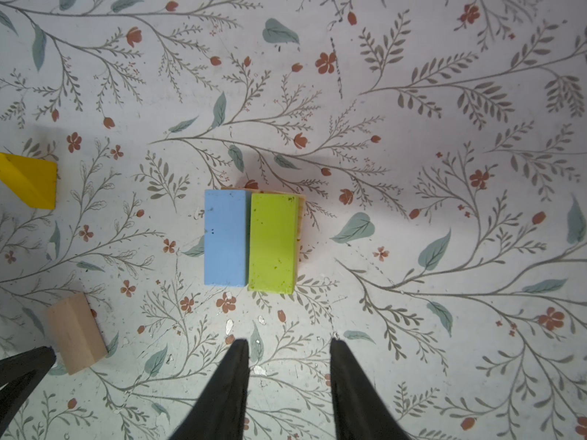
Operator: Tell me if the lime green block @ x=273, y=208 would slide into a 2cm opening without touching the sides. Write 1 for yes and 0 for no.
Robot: 0
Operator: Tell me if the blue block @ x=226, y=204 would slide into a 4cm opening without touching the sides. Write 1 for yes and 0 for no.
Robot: 1
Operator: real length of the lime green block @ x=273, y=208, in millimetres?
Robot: Approx. 59mm
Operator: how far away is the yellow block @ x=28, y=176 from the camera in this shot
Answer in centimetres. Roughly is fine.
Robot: Approx. 21cm
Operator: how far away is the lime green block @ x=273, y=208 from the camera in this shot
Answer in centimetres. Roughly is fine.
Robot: Approx. 16cm
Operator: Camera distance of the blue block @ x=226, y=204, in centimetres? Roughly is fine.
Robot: Approx. 16cm
